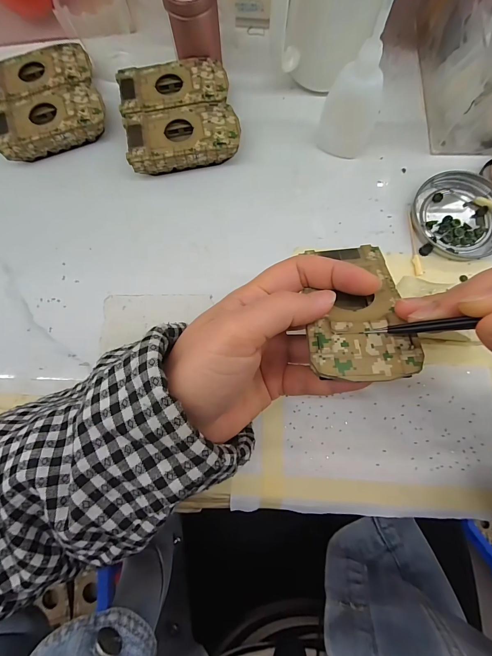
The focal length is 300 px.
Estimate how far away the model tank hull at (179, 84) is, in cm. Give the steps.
Endpoints: (119, 93), (227, 76)
Actual size ~ 10.1 cm
Apparent size = sqrt((227 - 119)**2 + (93 - 76)**2) = 109 px
Depth = focal length * actual size / apparent size = 300 * 10.1 / 109 = 27.8 cm
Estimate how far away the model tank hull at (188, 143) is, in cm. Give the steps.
Endpoints: (127, 148), (240, 130)
Actual size ~ 10.3 cm
Apparent size = sqrt((240 - 127)**2 + (148 - 130)**2) = 114 px
Depth = focal length * actual size / apparent size = 300 * 10.3 / 114 = 27.1 cm
